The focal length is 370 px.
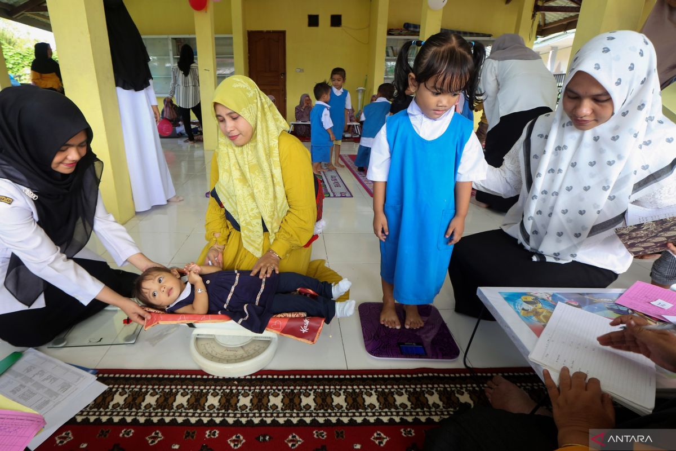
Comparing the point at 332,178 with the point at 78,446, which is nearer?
the point at 78,446

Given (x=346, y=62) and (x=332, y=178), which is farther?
(x=346, y=62)

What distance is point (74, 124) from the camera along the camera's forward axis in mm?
1262

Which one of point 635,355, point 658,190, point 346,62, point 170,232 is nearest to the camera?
point 635,355

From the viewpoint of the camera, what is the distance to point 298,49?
9023 millimetres

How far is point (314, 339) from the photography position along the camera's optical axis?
138cm

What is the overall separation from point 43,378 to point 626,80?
2278 millimetres

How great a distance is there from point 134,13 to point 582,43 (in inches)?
384

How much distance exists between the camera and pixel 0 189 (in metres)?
1.21

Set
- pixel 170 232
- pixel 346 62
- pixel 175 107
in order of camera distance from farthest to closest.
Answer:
pixel 346 62
pixel 175 107
pixel 170 232

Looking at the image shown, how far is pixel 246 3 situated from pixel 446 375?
9.66 m

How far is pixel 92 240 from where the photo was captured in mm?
2566

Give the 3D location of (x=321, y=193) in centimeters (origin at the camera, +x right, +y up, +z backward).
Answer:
(-9, 17, -194)

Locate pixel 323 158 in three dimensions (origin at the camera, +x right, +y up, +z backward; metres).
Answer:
(-0.20, 0.87, -4.83)

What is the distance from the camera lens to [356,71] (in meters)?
9.24

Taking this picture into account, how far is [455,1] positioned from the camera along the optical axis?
29.2 ft

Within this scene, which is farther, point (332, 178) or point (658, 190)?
point (332, 178)

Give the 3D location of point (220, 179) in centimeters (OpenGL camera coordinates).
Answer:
(-53, 21, -166)

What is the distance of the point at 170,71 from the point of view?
362 inches

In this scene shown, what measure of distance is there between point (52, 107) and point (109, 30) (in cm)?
210

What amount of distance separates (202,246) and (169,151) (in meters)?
4.12

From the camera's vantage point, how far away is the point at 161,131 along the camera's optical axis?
6980mm

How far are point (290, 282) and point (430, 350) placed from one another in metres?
0.67
